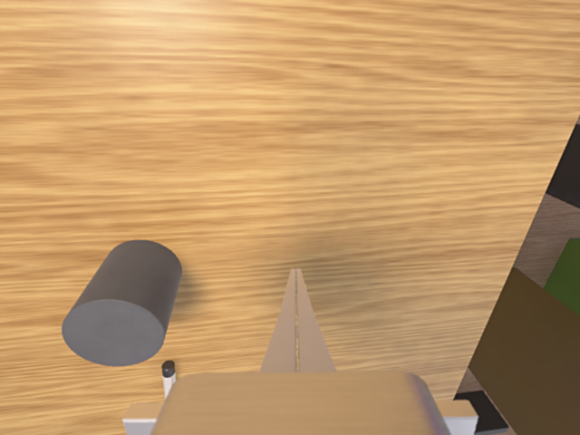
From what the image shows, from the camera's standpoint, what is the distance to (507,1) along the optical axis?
17.3 cm

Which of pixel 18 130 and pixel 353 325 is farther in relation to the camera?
pixel 353 325

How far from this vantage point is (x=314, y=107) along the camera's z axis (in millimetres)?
186

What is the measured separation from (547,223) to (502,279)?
1486 mm

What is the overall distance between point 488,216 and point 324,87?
170 millimetres

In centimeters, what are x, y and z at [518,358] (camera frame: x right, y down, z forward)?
(78.1, 48.1, 103.2)

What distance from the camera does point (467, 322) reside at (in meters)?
0.303

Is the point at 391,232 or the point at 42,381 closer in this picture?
the point at 391,232

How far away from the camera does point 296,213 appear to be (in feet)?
0.716

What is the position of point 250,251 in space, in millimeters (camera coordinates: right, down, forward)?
(-30, 26, 228)

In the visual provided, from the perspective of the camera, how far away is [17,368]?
250 millimetres

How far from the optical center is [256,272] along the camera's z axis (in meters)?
0.238

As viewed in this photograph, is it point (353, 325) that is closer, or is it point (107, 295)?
point (107, 295)

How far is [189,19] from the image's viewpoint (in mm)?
156

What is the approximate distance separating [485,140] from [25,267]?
331mm

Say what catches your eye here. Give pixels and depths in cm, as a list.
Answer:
- cylinder [125,305]: 16.1 cm

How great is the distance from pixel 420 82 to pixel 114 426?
40.5 centimetres

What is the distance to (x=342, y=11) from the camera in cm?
16.4
